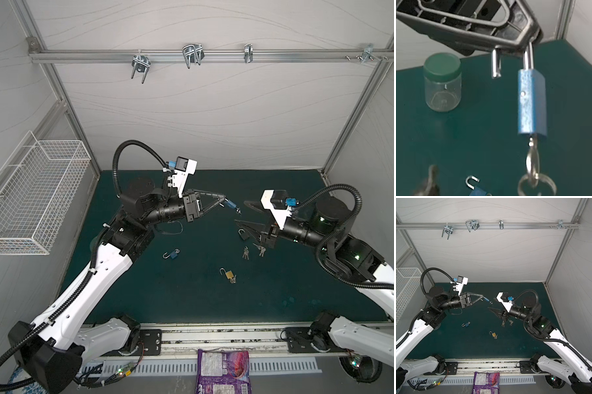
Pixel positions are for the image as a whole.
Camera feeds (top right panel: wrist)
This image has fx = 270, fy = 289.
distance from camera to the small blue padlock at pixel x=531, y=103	106 millimeters.
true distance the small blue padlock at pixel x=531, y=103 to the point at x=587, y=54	839 millimeters.
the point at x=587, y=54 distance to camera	874 millimeters.
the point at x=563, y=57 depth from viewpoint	874 millimeters.
